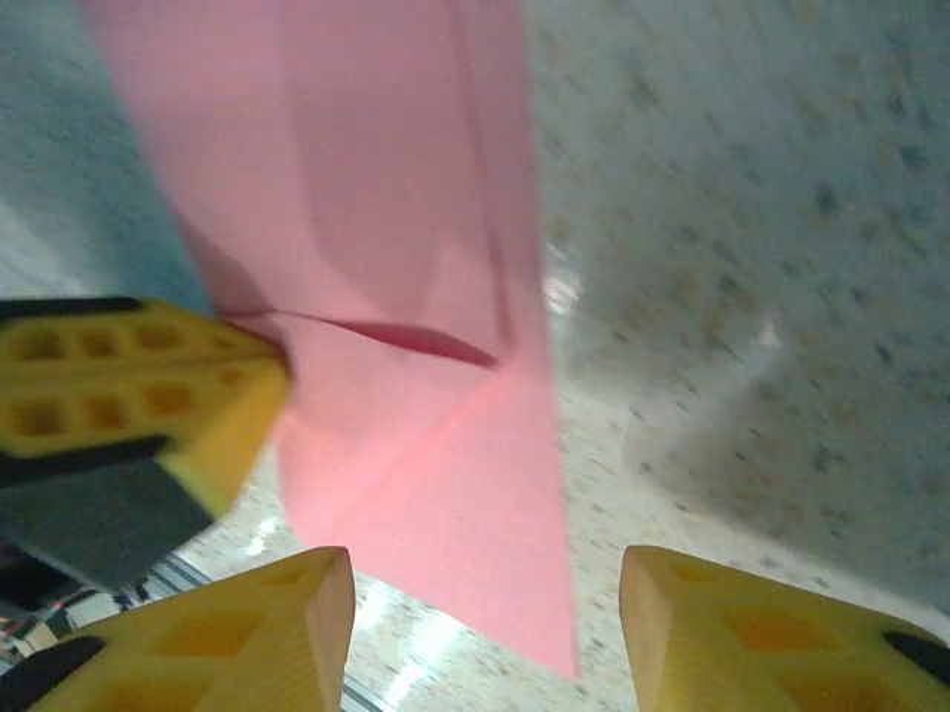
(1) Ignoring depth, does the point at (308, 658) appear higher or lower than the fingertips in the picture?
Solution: lower
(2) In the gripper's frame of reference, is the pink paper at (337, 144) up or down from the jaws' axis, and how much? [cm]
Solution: up: 6.1
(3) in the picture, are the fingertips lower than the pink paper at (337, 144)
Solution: yes
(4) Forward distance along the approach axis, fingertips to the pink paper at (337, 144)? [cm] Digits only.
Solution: 4.6
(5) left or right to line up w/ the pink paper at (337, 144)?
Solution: left
